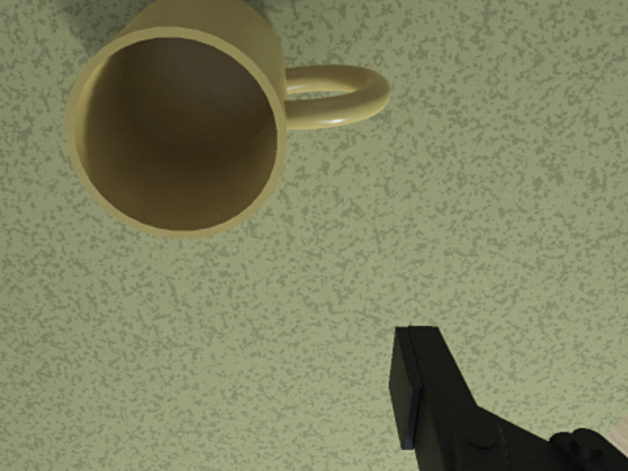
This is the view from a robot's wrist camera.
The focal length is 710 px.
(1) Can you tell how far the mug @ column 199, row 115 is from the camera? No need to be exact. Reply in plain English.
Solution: Looks like 29 cm.
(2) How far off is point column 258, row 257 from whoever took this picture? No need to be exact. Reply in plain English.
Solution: Maybe 33 cm.
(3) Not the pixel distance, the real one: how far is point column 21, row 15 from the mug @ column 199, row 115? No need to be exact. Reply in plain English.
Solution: Just about 8 cm.
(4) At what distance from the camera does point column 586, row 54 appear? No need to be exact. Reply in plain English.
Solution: Roughly 29 cm.
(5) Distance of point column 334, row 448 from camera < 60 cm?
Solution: yes
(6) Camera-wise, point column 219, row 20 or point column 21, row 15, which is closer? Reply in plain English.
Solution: Point column 219, row 20 is nearer the lens.
